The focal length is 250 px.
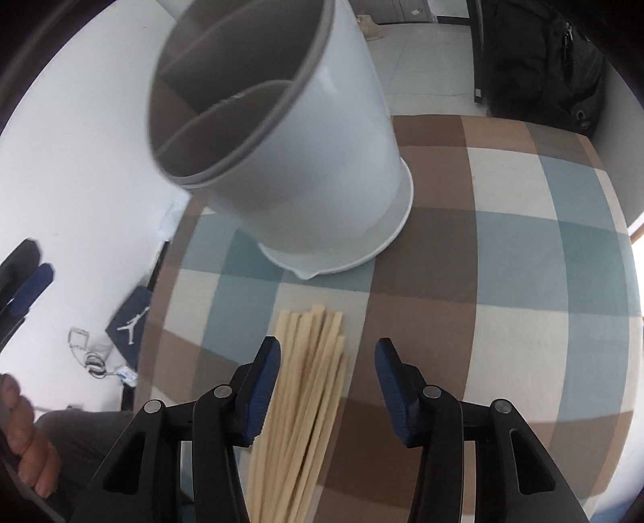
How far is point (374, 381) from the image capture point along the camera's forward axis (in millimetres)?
129

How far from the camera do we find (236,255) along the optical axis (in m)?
0.197

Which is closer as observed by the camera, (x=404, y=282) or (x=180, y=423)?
(x=180, y=423)

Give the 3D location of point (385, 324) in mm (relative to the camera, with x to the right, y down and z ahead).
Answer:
(33, 25, 138)

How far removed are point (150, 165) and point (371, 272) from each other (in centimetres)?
98.0

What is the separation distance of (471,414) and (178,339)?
22.5 centimetres

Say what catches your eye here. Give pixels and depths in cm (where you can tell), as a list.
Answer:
- checked tablecloth (523, 282): 11.1 cm
- utensil holder (282, 141)

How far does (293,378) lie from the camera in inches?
5.75

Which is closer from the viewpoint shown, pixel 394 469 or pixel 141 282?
pixel 394 469

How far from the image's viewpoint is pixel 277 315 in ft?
0.542

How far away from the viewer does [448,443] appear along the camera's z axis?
0.050 m

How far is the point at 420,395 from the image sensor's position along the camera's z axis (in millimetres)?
74

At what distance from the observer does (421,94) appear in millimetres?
716

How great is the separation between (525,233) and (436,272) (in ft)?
0.226

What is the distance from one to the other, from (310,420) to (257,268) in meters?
0.115

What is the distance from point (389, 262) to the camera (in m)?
0.148

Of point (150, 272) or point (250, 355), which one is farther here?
point (150, 272)

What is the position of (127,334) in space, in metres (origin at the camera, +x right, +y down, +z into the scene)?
(-0.710, 0.194, 0.653)
